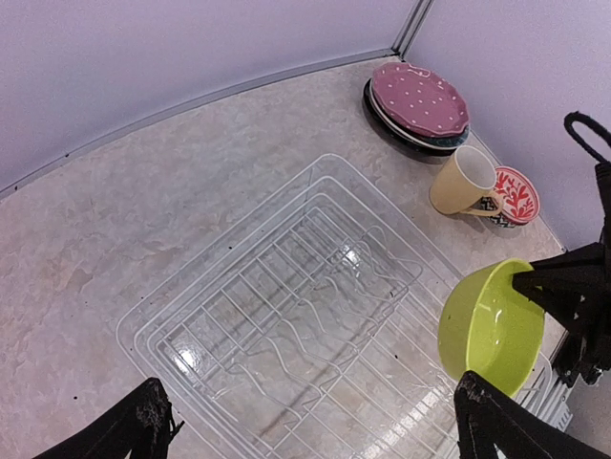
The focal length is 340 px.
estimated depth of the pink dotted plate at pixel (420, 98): 22.5 inches
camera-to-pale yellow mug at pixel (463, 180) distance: 17.7 inches
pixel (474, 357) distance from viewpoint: 9.4 inches
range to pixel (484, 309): 9.7 inches
